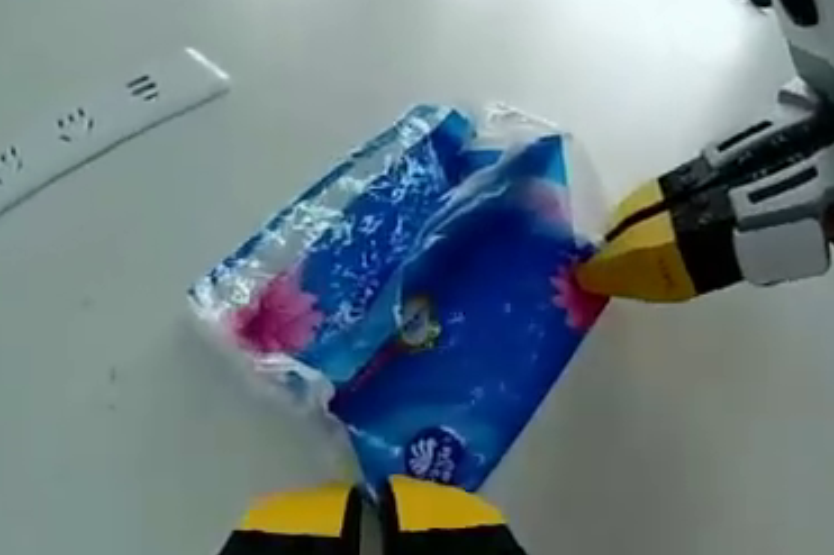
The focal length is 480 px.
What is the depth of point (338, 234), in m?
0.16
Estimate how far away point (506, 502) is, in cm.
12.8
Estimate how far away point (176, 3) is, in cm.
27.6
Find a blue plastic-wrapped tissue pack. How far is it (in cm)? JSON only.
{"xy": [410, 304], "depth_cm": 14.7}
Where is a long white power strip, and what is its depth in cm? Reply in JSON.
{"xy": [180, 84], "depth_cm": 22.0}
